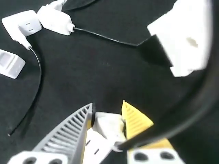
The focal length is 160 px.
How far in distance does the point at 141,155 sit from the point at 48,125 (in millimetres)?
141

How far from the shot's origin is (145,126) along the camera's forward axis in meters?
0.096

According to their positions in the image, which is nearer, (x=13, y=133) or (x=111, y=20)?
(x=13, y=133)

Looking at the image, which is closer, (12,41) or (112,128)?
(112,128)

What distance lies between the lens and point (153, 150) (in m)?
0.076

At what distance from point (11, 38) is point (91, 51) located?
5.32 inches

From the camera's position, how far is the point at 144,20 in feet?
0.798

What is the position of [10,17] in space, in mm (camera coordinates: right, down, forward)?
(-140, -92, 228)

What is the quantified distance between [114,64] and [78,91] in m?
0.060

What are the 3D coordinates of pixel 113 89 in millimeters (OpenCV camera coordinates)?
(9, 12, 198)

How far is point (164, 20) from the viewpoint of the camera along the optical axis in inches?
3.53

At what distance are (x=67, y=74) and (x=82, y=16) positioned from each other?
109 millimetres

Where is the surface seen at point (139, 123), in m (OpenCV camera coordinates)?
(0.022, 0.028, 0.099)

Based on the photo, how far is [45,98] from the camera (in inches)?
7.93

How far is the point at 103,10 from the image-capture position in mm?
260

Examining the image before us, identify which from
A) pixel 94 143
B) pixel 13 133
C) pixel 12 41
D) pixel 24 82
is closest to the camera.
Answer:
pixel 94 143

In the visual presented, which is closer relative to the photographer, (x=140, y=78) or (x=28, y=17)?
(x=140, y=78)

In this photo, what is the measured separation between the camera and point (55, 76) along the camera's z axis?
21.4cm

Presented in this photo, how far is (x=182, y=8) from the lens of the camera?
0.082 meters

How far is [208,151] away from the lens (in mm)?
159

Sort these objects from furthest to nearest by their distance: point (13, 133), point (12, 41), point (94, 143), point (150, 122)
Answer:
point (12, 41) > point (13, 133) > point (94, 143) > point (150, 122)

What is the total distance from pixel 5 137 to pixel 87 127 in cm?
13.9
